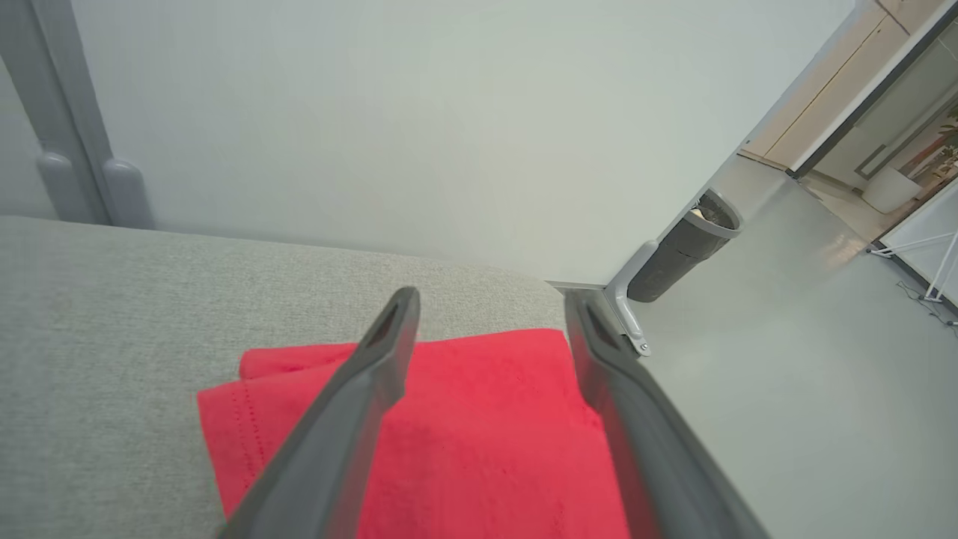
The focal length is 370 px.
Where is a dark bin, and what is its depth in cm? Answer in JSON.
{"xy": [703, 233], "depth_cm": 86.9}
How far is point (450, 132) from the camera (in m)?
0.538
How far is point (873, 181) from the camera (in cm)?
314.2
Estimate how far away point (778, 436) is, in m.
0.981
